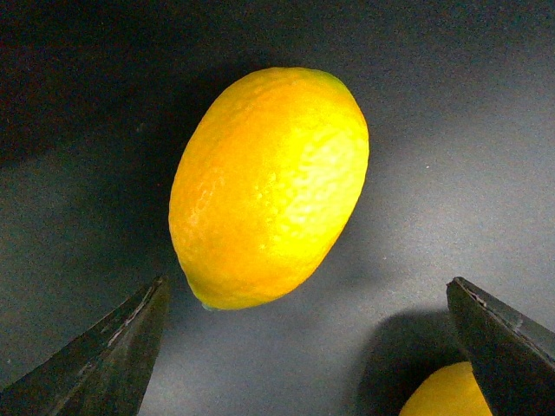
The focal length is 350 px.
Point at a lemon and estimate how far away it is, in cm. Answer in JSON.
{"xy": [270, 175], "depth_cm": 8.7}
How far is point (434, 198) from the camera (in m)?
0.142
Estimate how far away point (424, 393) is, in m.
0.132
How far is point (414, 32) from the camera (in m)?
0.132
